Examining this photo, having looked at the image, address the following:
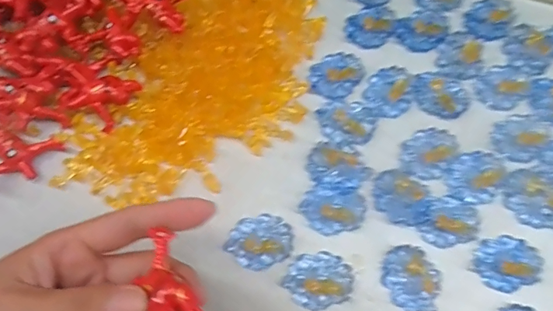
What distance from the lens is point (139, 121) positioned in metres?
0.273

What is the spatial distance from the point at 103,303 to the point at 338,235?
13.8 cm

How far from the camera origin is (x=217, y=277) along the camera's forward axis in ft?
0.829

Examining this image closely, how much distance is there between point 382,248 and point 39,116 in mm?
223

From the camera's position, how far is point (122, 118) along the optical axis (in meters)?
0.279

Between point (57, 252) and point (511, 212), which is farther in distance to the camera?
point (511, 212)

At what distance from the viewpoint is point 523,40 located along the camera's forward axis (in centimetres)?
30.3

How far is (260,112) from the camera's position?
11.07 inches

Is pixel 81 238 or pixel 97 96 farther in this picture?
pixel 97 96

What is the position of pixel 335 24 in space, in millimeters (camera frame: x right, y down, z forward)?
(41, -91, 306)

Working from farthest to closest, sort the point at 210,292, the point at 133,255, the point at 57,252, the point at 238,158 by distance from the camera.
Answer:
the point at 238,158 > the point at 210,292 > the point at 133,255 > the point at 57,252

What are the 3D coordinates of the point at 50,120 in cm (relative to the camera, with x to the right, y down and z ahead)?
(-14.1, -2.2, 27.6)

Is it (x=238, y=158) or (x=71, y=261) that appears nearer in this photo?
(x=71, y=261)

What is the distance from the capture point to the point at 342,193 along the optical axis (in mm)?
266

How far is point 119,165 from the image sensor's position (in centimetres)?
26.6

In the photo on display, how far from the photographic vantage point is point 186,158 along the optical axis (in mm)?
269

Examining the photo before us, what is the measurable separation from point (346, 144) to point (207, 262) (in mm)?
110

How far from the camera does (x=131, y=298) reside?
0.174 meters

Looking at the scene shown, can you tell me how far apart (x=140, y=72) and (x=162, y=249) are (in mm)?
140

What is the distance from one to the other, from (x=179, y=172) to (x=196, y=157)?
0.54 inches

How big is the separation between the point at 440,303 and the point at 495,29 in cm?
18.8

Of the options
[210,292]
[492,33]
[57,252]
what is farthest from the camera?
[492,33]

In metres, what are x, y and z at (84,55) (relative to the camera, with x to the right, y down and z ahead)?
(-0.126, -0.065, 0.289)
